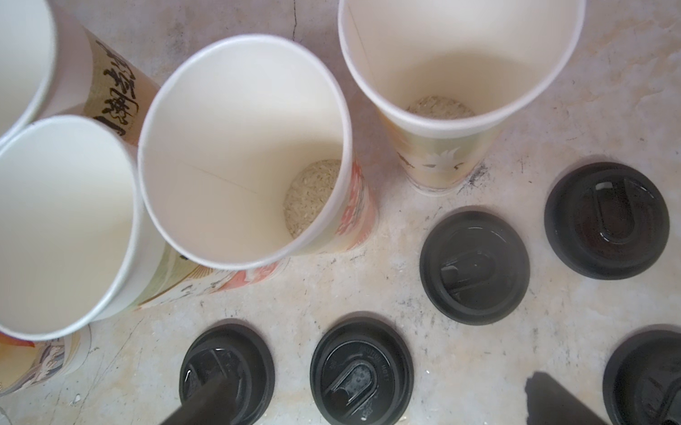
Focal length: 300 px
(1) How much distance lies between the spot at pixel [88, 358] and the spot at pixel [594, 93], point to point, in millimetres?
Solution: approx. 542 mm
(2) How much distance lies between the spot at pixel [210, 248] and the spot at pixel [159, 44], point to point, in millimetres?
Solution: approx. 346 mm
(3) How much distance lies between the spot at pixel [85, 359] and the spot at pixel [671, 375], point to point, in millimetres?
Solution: approx. 518 mm
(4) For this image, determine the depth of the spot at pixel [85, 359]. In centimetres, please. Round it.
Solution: approx. 33 cm
